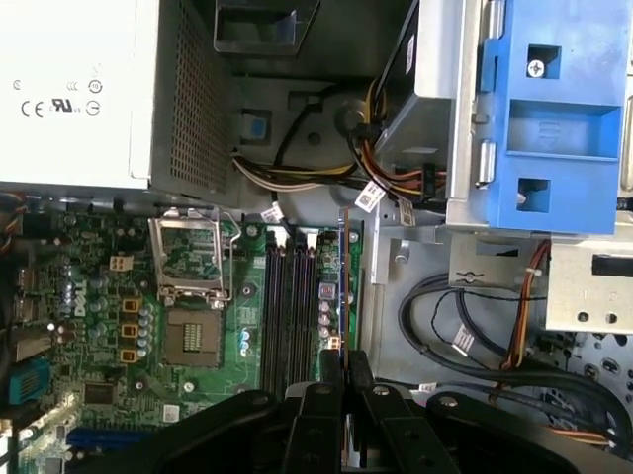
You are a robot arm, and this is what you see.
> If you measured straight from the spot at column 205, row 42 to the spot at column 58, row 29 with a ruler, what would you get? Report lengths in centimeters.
About 6.9 centimeters, straight-line.
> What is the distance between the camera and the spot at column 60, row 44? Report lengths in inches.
I'd estimate 5.4 inches.
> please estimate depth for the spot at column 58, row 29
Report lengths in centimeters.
About 13.7 centimeters.
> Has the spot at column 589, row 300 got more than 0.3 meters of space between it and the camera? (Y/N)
N
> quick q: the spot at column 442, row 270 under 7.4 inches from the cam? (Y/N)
N
